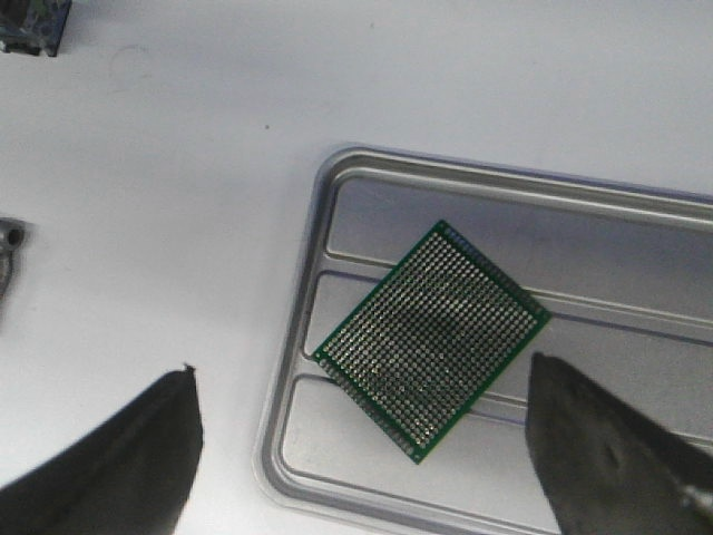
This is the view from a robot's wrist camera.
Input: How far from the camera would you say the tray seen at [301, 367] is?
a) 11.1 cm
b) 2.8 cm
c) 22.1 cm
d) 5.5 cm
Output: c)
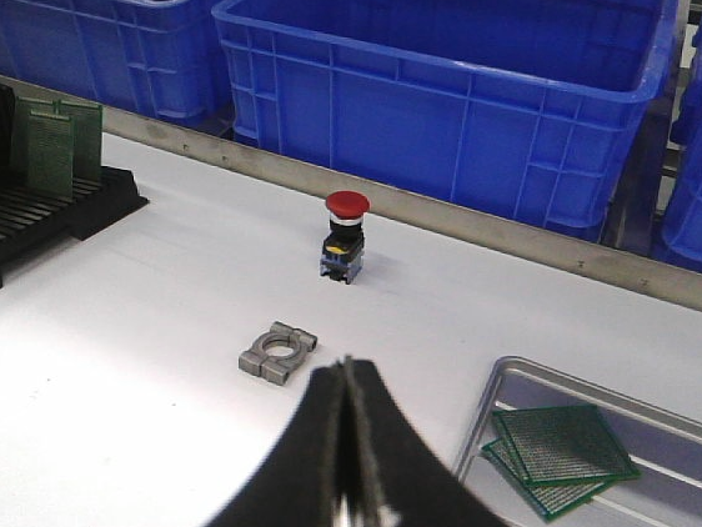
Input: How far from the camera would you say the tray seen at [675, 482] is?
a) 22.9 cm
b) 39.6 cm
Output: b)
